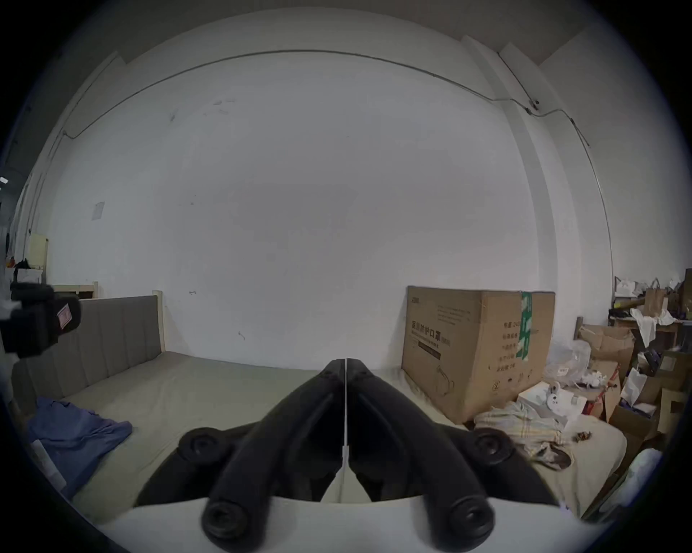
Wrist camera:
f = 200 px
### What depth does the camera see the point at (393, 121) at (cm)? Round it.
116 centimetres

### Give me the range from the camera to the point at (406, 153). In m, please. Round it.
1.16 metres

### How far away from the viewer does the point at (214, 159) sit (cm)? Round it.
102 centimetres

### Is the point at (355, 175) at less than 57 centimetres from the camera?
no

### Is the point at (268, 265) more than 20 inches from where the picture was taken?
yes

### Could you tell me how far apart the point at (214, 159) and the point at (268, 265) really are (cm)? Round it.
83 centimetres

